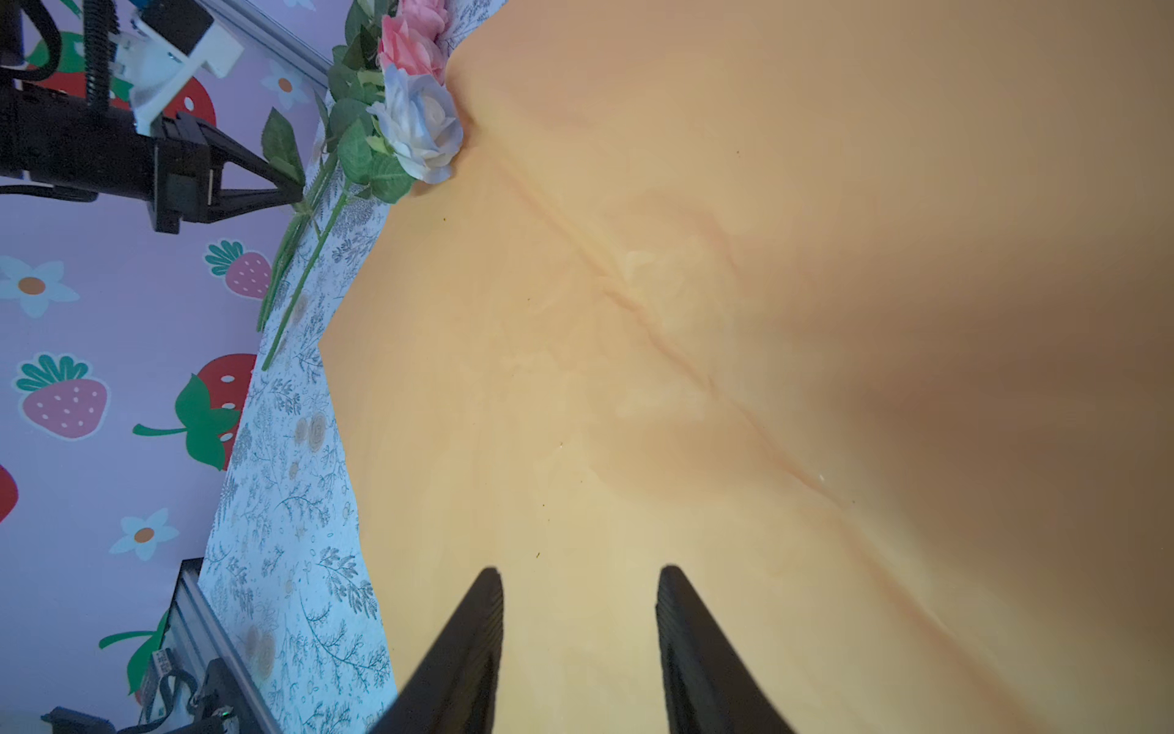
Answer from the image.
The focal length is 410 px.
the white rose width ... 6.4 cm
